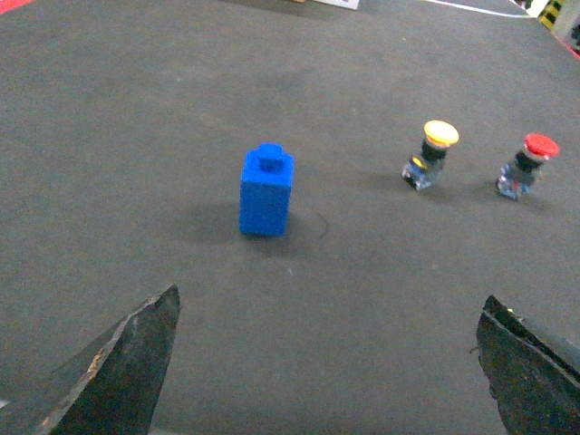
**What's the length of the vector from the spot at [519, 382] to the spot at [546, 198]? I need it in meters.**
Roughly 0.510m in a straight line.

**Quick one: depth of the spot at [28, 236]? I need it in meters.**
Depth: 0.337m.

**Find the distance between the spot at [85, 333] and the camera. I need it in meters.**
The camera is 0.284m from the spot at [85, 333].

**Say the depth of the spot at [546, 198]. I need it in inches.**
About 19.6in from the camera.

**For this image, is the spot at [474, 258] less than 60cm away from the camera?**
Yes

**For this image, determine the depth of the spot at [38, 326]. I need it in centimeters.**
Estimated at 28.2cm.

